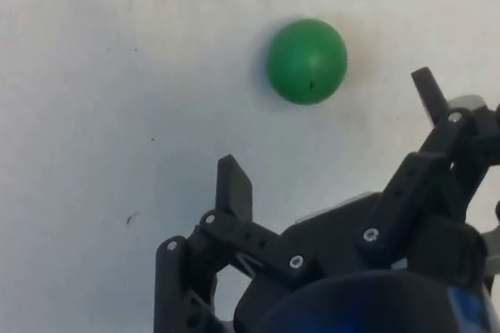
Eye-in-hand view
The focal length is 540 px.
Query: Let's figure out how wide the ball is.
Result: ~0.043 meters
